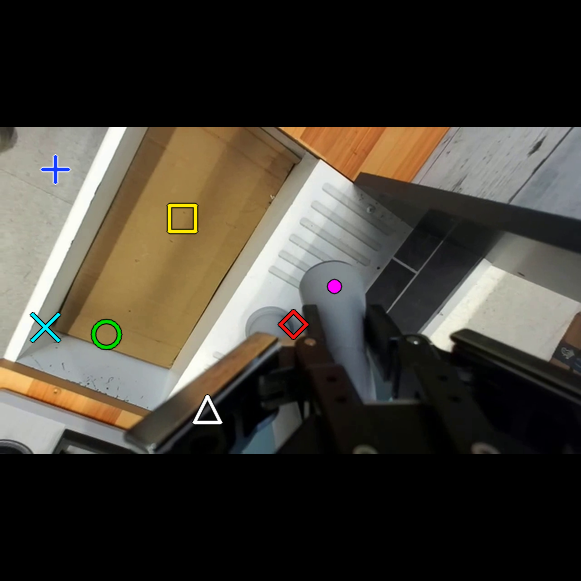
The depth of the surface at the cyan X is 37 cm.
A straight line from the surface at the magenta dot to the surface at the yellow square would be 26 cm long.
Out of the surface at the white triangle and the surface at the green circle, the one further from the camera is the surface at the green circle.
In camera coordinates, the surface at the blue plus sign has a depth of 74 cm.
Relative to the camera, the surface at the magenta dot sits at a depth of 18 cm.
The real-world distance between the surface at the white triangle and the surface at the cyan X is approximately 37 cm.
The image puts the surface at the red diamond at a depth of 34 cm.
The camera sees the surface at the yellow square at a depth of 37 cm.
